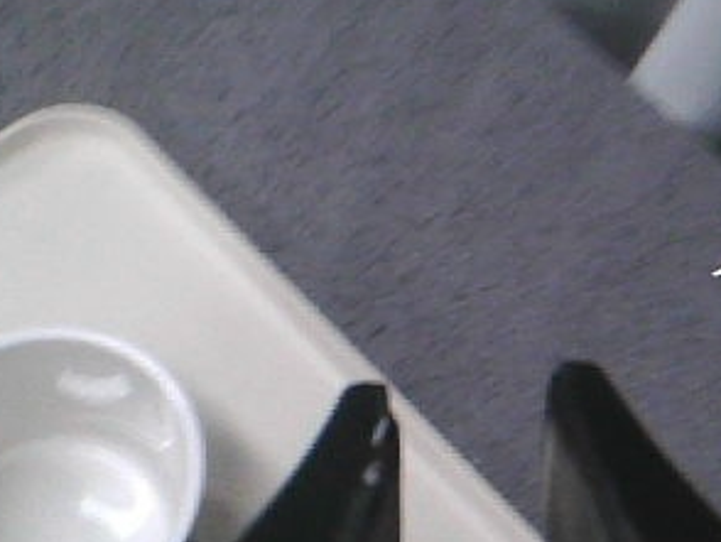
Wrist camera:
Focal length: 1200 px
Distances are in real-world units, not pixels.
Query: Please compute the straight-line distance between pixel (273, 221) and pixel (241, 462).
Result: I'd say 10.6 cm.
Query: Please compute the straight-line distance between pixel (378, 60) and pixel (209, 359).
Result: I'd say 17.2 cm.
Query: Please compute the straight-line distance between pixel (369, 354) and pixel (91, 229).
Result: I'd say 12.5 cm.
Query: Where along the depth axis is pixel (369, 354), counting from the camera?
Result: Pixel (369, 354) sits about 50.2 cm away.
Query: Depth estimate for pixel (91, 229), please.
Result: It's 50.9 cm away.
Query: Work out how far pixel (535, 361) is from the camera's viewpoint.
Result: I'd say 51.2 cm.
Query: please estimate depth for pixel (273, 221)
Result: It's 52.4 cm away.
